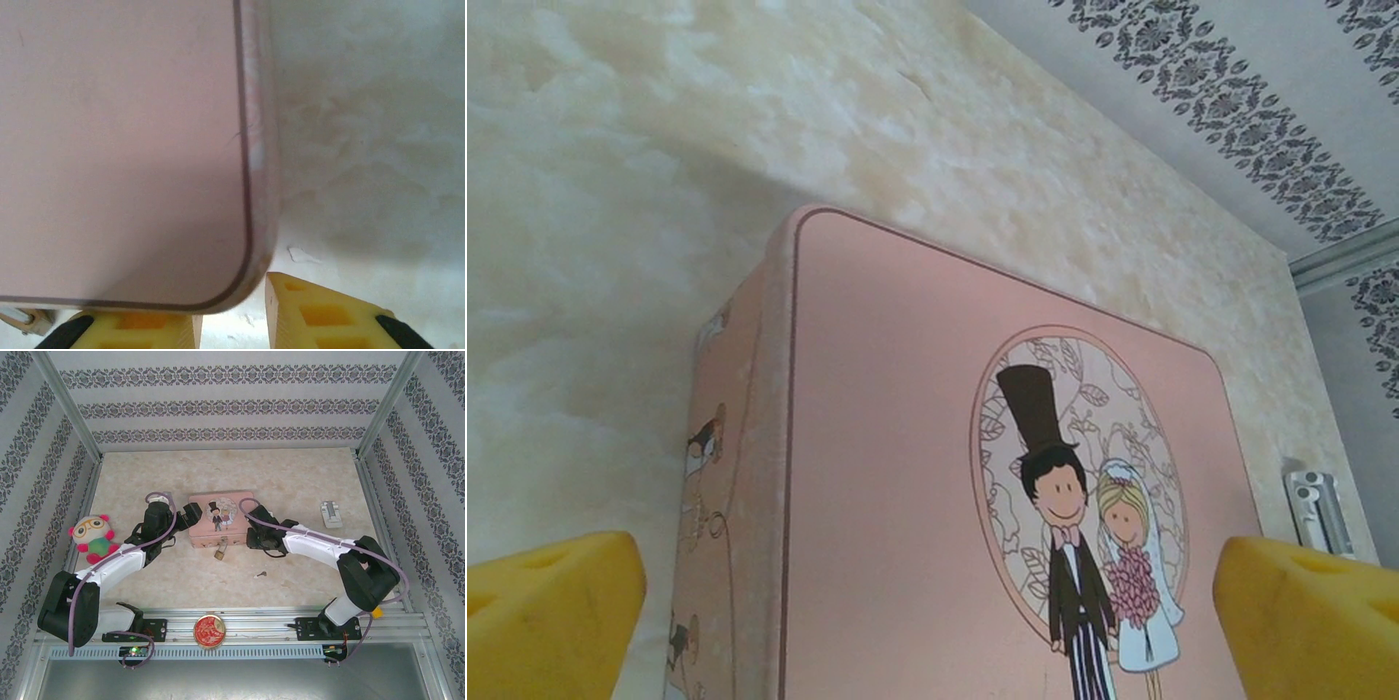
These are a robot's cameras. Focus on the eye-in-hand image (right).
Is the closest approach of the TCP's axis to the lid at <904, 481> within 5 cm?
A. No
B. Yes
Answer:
B. Yes
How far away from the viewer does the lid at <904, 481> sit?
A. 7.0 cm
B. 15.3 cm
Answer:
B. 15.3 cm
